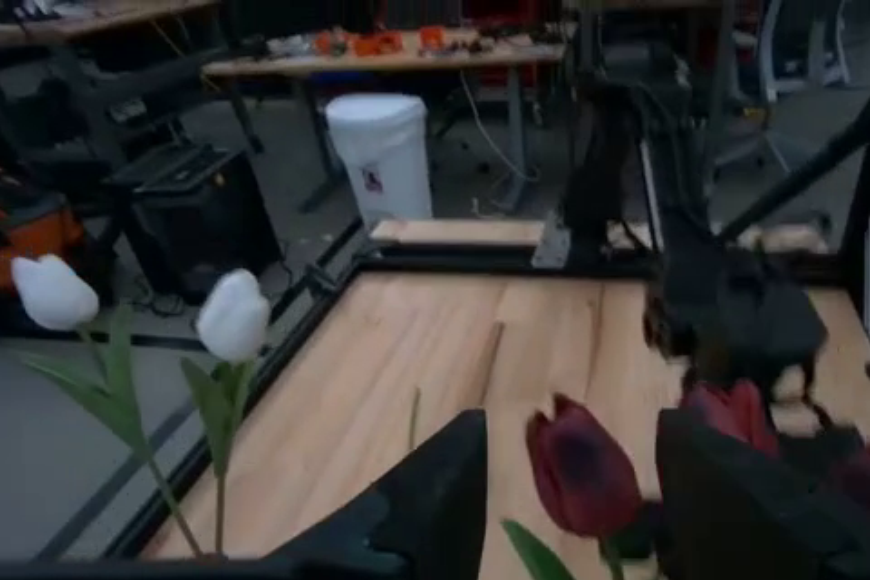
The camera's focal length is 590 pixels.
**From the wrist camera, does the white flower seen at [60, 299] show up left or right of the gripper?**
Left

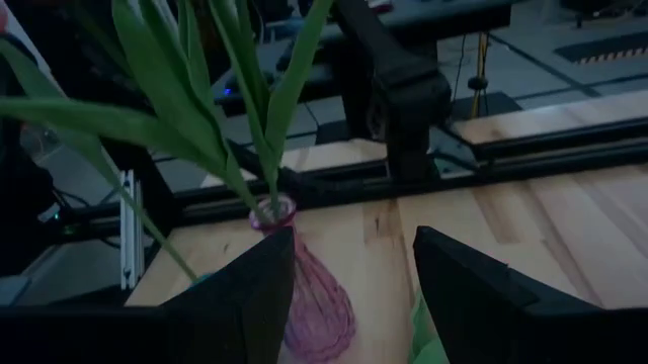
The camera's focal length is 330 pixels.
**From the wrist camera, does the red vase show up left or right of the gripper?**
Left

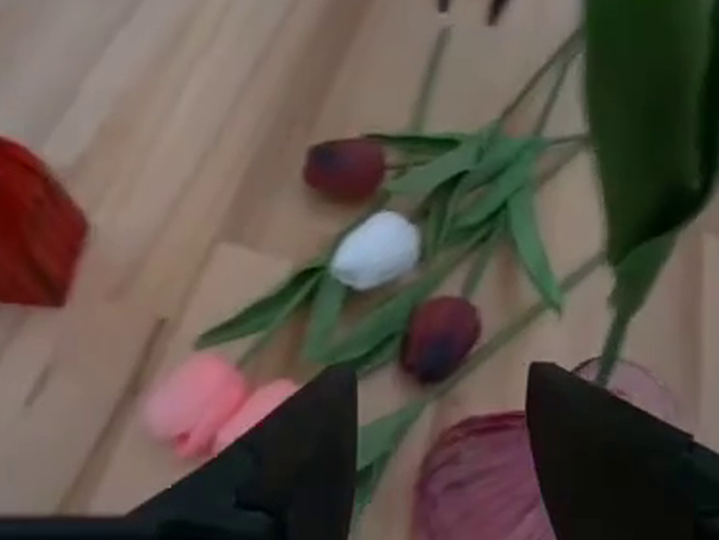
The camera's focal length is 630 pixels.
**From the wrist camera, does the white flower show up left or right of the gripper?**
Left

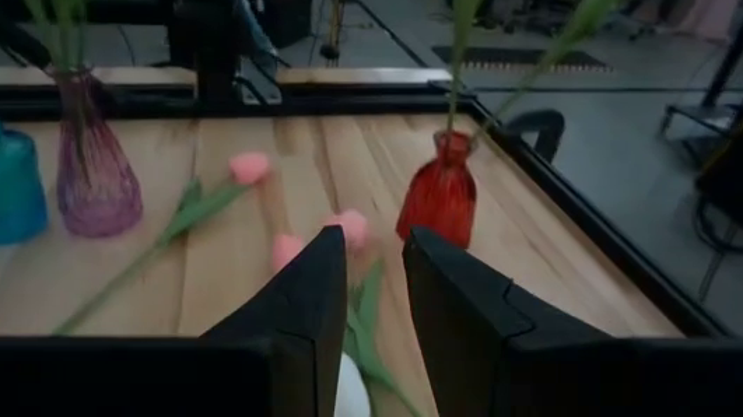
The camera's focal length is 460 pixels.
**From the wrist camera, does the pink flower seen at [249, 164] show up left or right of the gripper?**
Left

